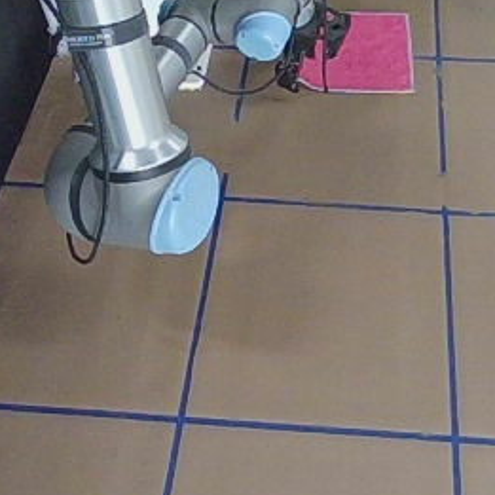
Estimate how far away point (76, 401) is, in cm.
104.1
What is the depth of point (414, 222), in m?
1.230
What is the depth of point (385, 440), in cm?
100.6
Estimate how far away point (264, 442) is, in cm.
100.6
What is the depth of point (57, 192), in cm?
85.0
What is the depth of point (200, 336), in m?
1.102
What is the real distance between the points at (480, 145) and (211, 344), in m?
0.633
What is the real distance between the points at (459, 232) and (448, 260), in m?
0.064
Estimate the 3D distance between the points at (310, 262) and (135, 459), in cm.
41.1
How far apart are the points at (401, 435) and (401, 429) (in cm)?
0.8
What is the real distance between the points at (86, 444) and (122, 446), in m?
0.052
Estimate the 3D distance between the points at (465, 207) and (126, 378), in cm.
64.3
